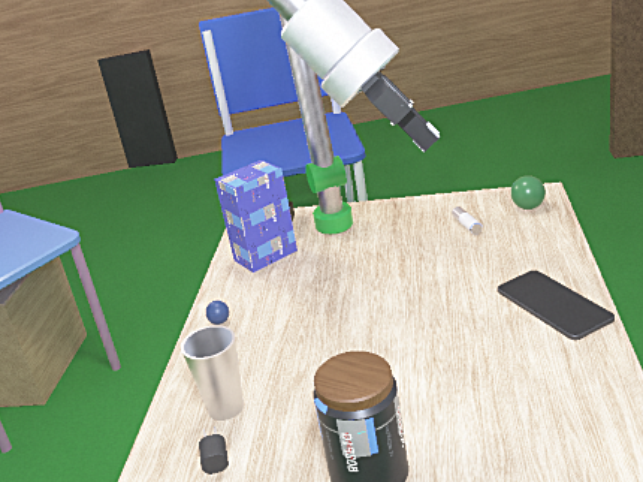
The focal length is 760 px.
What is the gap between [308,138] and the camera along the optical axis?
126.2 cm

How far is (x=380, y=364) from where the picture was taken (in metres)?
0.774

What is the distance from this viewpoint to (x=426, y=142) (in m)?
0.765

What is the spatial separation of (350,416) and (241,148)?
5.902 ft

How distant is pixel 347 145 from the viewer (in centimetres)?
233.3

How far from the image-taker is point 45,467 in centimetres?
196.7

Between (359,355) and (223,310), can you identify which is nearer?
(359,355)

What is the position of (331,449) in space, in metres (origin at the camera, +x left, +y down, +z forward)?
(-0.010, 0.211, 0.778)

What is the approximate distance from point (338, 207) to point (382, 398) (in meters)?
0.603

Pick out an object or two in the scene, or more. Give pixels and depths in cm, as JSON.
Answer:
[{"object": "ball", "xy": [528, 192], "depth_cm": 125.2}, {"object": "box", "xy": [256, 214], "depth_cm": 121.2}, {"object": "jar", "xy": [361, 425], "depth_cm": 74.4}, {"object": "cup", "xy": [216, 370], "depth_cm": 89.8}]

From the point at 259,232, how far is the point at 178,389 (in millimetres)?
314

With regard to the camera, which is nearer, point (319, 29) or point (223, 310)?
point (319, 29)

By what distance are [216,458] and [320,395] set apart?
182 millimetres

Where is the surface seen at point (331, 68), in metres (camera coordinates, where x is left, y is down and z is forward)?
(-0.010, -0.173, 0.754)

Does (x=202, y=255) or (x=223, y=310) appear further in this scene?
(x=202, y=255)

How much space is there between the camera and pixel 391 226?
131.0cm

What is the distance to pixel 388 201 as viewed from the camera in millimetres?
1396

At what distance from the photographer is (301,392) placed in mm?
967
